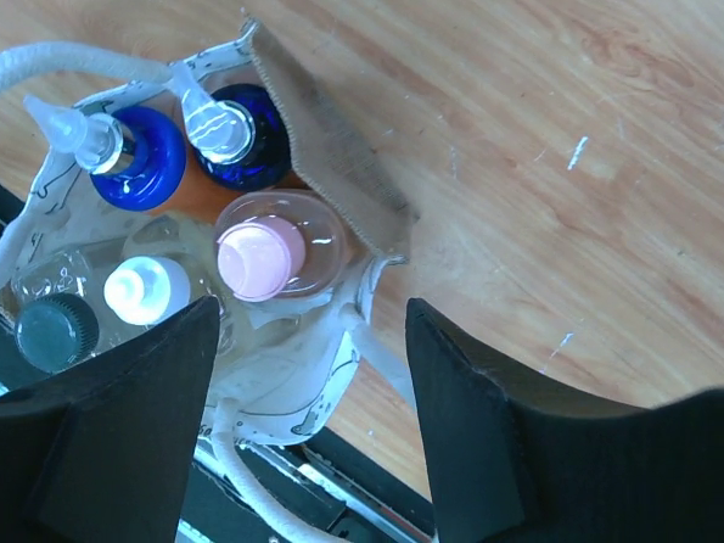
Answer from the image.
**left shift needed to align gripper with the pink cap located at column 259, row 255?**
Yes

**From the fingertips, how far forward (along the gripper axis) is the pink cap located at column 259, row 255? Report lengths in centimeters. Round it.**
Roughly 3 centimeters

